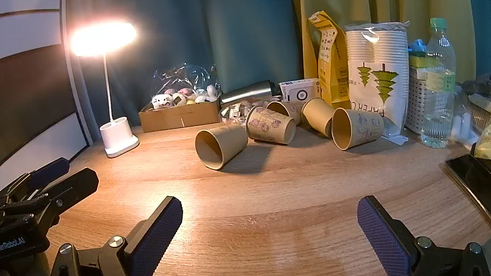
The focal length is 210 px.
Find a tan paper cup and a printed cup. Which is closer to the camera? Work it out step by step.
Tan paper cup: pixel (226, 142), depth ≈ 35.6 cm
Printed cup: pixel (266, 125), depth ≈ 40.8 cm
Depths: 35.6 < 40.8
Closer: tan paper cup
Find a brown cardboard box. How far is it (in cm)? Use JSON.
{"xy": [197, 114], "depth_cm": 57.1}
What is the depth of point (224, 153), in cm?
35.2
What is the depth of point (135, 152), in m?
0.461
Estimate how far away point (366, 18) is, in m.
0.528
